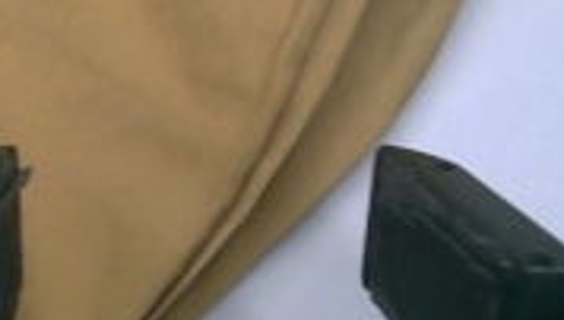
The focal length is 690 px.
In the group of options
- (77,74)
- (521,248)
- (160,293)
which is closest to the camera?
(521,248)

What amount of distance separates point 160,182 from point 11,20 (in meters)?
0.064

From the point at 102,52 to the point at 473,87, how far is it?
3.85 inches

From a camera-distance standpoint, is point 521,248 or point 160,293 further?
point 160,293

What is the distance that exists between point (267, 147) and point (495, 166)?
2.45 inches

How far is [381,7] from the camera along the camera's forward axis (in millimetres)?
185

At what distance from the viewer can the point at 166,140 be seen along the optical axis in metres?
0.161

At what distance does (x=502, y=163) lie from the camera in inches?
7.29

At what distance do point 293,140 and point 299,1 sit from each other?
0.036 meters

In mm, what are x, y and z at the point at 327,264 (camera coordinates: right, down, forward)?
(10, 24, 165)

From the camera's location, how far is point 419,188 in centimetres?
8.8

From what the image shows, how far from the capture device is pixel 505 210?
84 mm

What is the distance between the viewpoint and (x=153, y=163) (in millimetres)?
159

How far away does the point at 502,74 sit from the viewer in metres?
0.199

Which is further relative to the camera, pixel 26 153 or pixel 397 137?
pixel 397 137

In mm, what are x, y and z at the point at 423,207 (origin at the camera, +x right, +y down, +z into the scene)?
(16, 6, 86)

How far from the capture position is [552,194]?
7.18 inches

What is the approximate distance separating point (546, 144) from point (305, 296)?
75 millimetres

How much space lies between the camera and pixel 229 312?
15.6cm

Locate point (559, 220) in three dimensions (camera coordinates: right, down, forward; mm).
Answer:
(64, 14, 179)

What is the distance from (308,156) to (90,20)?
67 mm

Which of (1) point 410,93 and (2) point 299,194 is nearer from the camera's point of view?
(2) point 299,194

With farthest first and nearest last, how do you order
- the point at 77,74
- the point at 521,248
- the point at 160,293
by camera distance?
1. the point at 77,74
2. the point at 160,293
3. the point at 521,248
